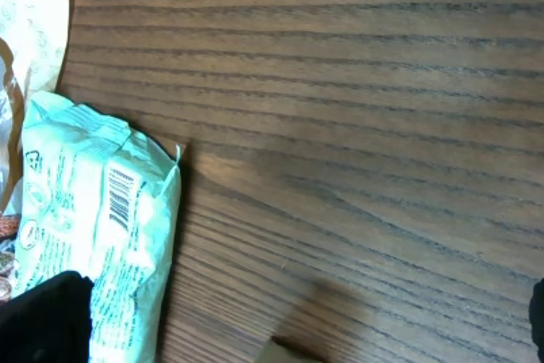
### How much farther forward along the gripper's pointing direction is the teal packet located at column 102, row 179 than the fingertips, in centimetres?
7.1 cm

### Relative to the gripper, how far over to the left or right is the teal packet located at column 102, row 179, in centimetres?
Left: 8.4 cm

